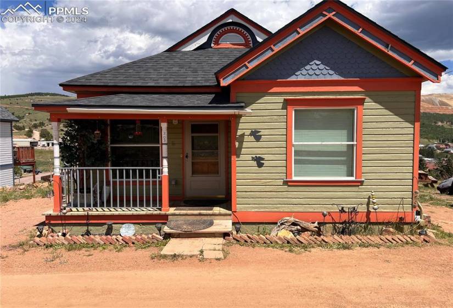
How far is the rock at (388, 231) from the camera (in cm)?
677.3
